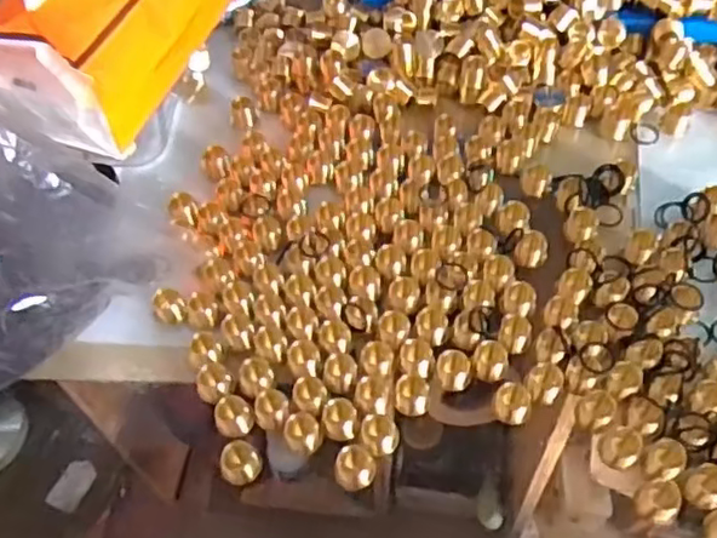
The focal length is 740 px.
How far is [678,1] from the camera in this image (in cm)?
52.7

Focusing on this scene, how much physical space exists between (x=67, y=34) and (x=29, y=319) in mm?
152

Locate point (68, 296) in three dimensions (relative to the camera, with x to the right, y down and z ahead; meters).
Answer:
(-0.157, 0.015, 0.399)

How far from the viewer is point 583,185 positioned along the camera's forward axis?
47.1cm

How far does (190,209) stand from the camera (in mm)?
485

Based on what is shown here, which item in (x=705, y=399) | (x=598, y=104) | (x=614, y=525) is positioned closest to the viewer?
(x=705, y=399)

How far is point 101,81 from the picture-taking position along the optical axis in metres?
0.401

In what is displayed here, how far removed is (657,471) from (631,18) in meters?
0.337

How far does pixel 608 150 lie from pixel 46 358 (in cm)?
39.4

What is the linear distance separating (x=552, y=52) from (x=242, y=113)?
229 millimetres

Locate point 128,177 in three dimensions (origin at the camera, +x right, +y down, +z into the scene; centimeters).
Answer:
(-16.1, -6.4, 51.7)

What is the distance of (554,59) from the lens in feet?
1.747

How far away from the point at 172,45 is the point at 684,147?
349 mm

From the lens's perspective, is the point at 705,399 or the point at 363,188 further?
the point at 363,188

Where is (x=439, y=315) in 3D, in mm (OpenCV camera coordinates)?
(48, 28, 435)

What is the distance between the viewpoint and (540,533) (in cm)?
81.4

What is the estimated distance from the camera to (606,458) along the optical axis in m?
0.389

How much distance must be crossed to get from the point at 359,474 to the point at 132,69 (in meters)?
0.257

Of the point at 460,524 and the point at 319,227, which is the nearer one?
the point at 319,227

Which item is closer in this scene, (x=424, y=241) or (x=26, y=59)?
(x=26, y=59)

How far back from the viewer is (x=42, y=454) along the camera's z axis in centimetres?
87.5

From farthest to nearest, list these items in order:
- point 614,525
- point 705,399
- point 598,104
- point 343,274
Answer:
1. point 614,525
2. point 598,104
3. point 343,274
4. point 705,399

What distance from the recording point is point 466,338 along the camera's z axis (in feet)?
1.410
